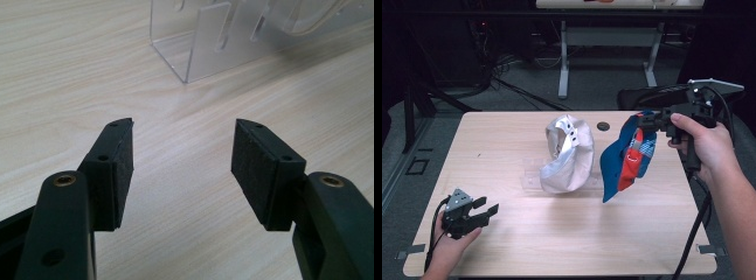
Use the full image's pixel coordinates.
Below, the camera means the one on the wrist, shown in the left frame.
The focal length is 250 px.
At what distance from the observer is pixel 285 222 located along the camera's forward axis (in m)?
0.088

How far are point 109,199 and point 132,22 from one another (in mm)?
236

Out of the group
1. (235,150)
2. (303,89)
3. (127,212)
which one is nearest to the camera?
(235,150)

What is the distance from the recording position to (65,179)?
7.3 cm

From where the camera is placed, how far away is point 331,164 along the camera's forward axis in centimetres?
19.7

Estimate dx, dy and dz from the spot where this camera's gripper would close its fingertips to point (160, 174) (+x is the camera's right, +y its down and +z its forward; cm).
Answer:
(-1.4, 2.8, 6.2)

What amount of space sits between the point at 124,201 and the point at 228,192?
94 mm

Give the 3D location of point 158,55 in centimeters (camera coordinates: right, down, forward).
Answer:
(-2.8, -8.1, 24.0)

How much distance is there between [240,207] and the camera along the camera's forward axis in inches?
6.52

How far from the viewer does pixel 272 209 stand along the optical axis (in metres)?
0.086

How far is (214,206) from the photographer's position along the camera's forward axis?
163 mm

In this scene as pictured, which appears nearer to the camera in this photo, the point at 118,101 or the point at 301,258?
the point at 301,258

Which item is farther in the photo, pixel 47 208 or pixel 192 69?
pixel 192 69

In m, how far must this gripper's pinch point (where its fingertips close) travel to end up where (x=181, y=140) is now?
0.080

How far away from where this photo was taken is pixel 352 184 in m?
0.075

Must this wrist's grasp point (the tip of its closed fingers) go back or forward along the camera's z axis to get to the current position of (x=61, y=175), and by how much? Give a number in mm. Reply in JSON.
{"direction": "back", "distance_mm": 34}

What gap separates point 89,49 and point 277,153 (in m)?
0.209

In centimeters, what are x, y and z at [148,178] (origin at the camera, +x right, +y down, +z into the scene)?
(-2.5, 2.5, 16.7)

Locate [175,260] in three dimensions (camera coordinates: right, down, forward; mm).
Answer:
(-6, 67, 141)

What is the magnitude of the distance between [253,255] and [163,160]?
0.265ft

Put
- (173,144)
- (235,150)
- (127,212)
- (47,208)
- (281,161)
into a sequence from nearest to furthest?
(47,208)
(281,161)
(235,150)
(127,212)
(173,144)

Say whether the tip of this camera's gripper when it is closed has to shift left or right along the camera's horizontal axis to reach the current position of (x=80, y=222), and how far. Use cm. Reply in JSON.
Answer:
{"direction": "left", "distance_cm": 2.1}

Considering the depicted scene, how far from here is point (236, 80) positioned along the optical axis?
0.236 m

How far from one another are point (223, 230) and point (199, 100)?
10.6cm

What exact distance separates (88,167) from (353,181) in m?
0.190

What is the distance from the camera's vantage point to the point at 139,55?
0.773 ft

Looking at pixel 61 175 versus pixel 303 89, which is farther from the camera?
pixel 303 89
